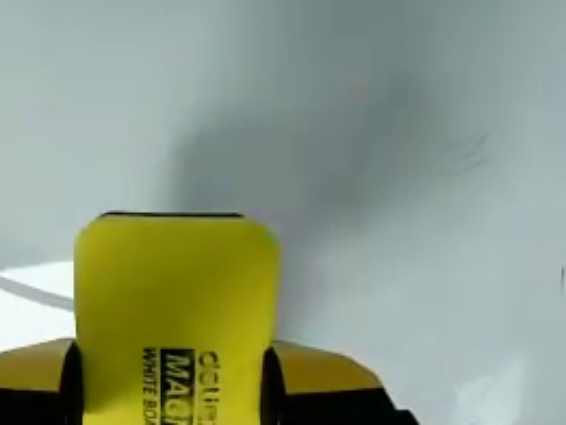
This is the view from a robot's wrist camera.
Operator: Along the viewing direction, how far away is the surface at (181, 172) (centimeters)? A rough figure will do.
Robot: About 18 cm from the camera.
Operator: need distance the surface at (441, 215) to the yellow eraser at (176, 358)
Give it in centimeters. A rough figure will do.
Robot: Close to 15 cm.
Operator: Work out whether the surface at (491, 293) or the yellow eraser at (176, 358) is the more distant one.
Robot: The surface at (491, 293) is further.
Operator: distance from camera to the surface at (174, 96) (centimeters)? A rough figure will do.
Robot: The surface at (174, 96) sits about 18 cm away.
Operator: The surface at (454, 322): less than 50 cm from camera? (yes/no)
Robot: Yes.
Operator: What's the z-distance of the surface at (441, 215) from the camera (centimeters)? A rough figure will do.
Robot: 21 cm from the camera.
